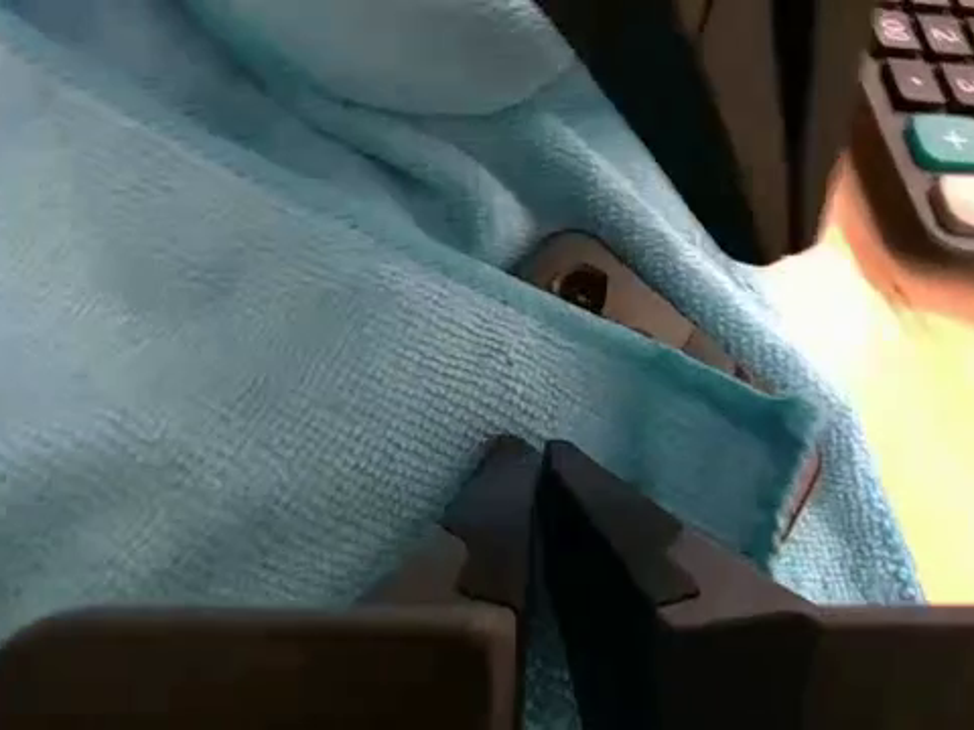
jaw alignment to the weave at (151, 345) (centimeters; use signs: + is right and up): (-7.0, 1.8)
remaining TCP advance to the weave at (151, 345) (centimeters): 1.3
